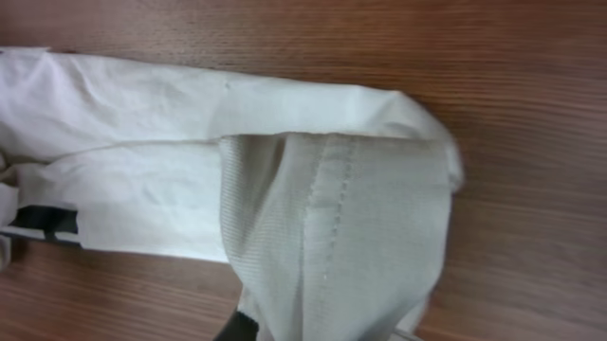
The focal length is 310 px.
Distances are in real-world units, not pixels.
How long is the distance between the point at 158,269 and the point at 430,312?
0.22 meters

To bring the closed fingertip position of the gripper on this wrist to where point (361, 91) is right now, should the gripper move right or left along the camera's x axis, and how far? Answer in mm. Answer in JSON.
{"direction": "right", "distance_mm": 36}

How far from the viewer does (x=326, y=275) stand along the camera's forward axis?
8.7 cm

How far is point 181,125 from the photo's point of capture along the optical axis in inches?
8.67

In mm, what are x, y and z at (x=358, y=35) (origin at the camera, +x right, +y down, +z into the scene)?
(33, -77, 177)

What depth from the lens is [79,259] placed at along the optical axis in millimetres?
285

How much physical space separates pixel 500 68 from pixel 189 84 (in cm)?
19.0

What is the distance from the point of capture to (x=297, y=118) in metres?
0.19

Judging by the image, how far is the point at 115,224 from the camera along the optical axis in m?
0.25

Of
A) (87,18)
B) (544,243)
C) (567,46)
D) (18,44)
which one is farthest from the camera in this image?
(18,44)

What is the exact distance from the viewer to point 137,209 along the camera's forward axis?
24.1cm

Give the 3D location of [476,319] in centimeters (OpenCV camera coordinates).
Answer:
(11.5, 9.9, 20.0)

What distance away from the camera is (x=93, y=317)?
0.982 ft

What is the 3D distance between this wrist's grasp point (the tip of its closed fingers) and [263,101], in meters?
0.13

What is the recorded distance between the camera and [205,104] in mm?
212

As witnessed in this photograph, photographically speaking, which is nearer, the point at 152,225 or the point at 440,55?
the point at 440,55

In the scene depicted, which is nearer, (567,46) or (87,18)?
(567,46)

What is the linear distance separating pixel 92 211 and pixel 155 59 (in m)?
0.14

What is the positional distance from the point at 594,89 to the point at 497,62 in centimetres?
4.8

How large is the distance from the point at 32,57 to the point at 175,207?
16.4 centimetres

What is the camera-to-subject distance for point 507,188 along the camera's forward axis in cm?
17.6

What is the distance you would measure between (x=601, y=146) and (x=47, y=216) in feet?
1.29

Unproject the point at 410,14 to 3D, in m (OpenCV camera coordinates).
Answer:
(0.060, -0.085, 0.168)

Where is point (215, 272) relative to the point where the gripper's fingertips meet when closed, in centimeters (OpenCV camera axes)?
(-6.8, 4.8, 15.1)

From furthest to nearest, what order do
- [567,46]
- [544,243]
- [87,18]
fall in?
[87,18], [544,243], [567,46]

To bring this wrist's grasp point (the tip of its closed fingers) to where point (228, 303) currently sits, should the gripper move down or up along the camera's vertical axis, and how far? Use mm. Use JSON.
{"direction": "down", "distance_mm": 75}

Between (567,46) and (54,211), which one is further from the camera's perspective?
(54,211)
